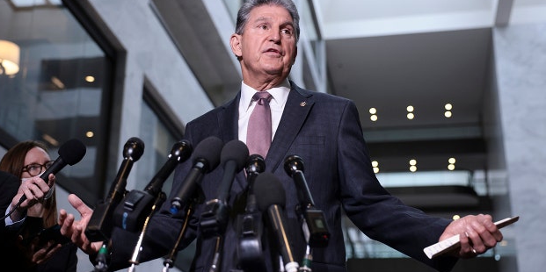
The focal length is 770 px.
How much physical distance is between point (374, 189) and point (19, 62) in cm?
410

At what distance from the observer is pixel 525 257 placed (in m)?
16.0

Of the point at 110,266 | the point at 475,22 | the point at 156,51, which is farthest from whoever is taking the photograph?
the point at 475,22

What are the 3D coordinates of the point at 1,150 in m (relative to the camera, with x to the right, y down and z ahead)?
(-1.91, 0.10, 5.45)

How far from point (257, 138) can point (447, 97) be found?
846 inches

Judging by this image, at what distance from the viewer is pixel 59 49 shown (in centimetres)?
675

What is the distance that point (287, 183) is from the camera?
96.8 inches

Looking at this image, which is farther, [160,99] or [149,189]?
[160,99]

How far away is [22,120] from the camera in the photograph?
19.4 feet

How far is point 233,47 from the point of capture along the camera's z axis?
3.09m

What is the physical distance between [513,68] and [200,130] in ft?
54.3

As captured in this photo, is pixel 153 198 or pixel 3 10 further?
pixel 3 10

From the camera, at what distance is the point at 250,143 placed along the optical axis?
8.46ft

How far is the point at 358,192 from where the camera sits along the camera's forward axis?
2.55 m

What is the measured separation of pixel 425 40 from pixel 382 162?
13.9ft

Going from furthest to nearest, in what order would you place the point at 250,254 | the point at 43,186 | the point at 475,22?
the point at 475,22
the point at 43,186
the point at 250,254

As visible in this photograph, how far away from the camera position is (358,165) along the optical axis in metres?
2.59

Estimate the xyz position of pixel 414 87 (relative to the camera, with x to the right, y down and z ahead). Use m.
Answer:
(4.20, -1.45, 23.00)

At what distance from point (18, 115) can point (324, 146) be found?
3876 mm

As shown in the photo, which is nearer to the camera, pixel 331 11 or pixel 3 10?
pixel 3 10

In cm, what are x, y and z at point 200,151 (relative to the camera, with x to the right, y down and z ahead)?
(-20, 4, 213)

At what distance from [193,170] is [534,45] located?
17.3m

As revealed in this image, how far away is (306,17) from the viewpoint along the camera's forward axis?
758 inches
